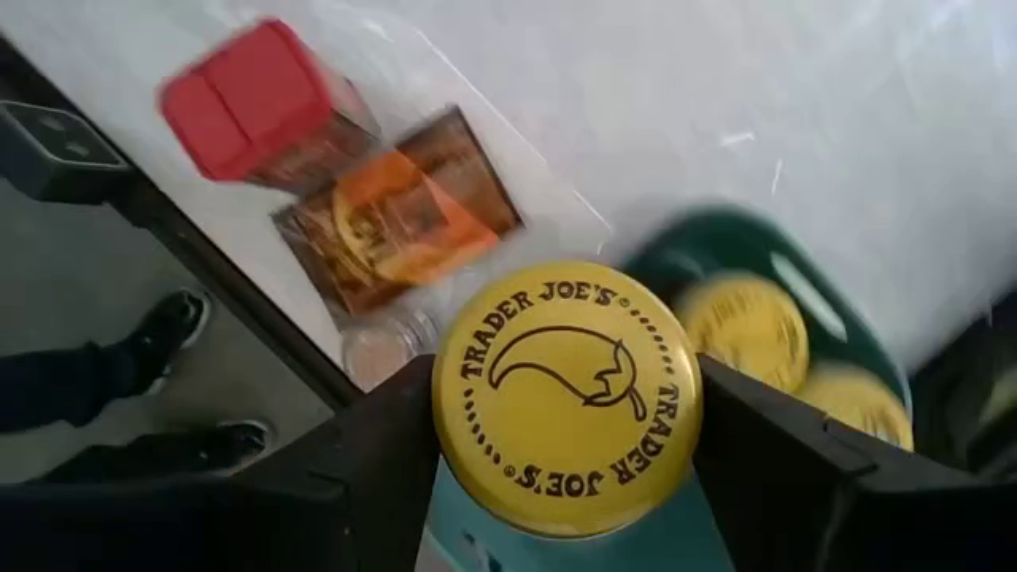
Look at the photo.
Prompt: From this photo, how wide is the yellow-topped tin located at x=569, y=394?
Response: It measures about 47mm.

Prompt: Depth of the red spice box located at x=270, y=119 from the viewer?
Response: About 219mm from the camera.

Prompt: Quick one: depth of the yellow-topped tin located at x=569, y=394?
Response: 92mm or so.

